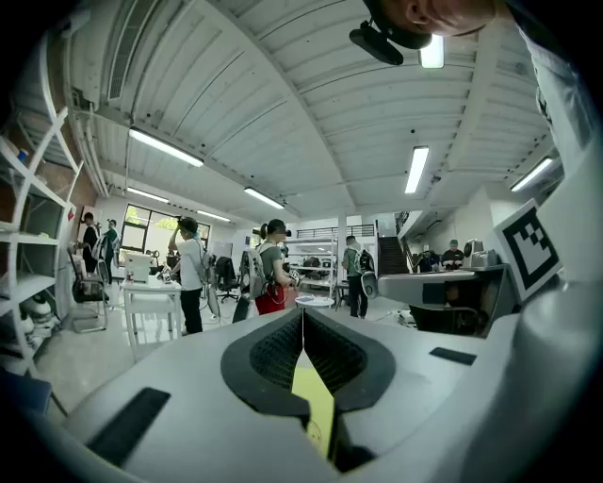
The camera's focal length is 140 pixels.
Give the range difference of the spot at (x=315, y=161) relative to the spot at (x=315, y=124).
Around 0.89 m, I think.
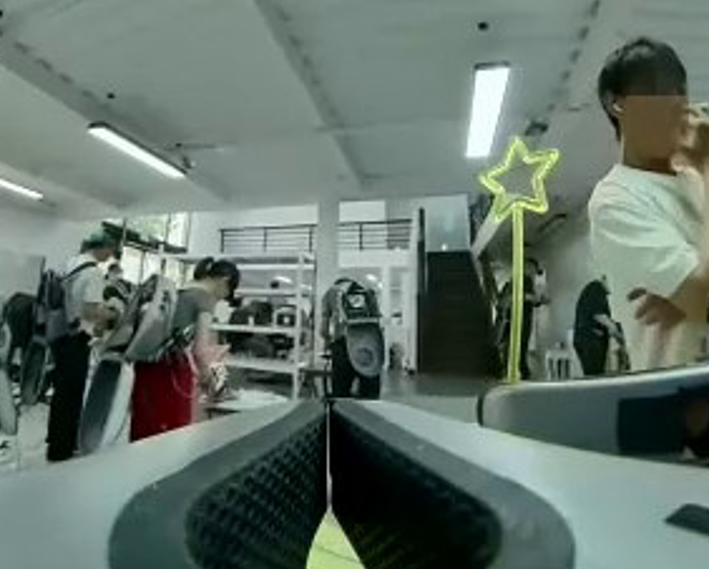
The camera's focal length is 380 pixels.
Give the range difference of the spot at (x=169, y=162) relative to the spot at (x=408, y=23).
Around 1.32 m, I think.
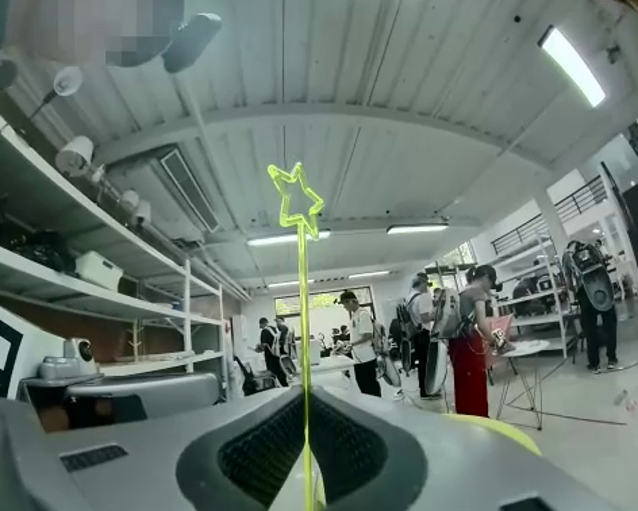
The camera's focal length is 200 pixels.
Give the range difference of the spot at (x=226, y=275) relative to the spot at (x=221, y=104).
Around 2.70 m, I think.
